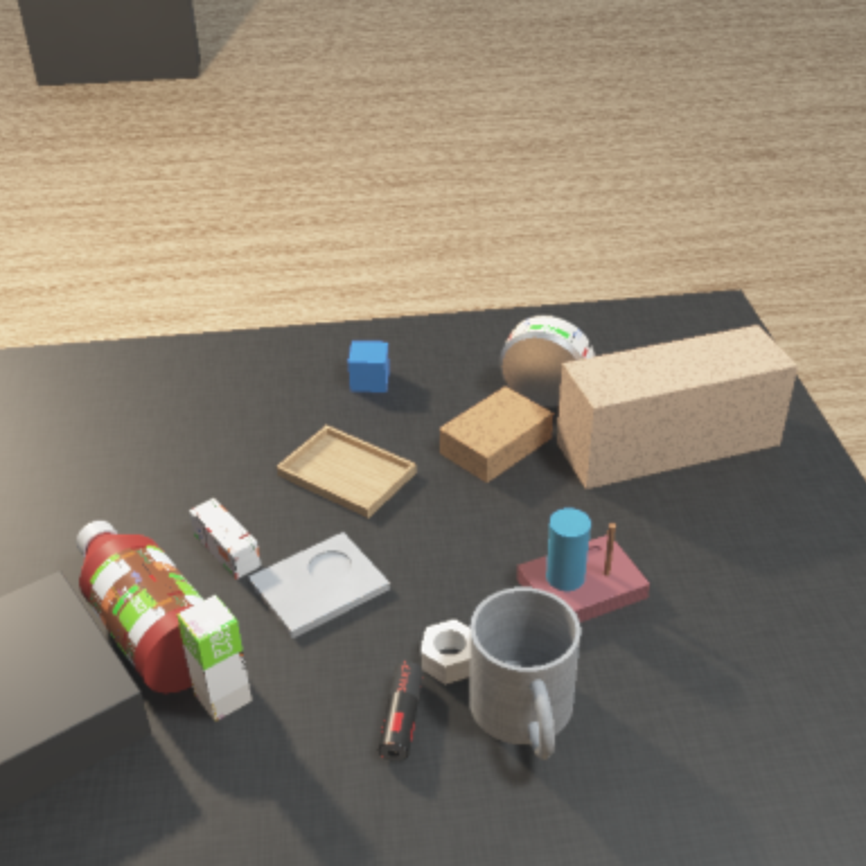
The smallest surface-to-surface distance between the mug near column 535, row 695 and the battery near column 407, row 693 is 3 centimeters.
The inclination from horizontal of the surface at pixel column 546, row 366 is 90°.
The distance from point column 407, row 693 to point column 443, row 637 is 6 centimeters.
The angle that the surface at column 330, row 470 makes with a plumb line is 89°.
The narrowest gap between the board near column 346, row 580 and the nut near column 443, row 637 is 7 centimeters.
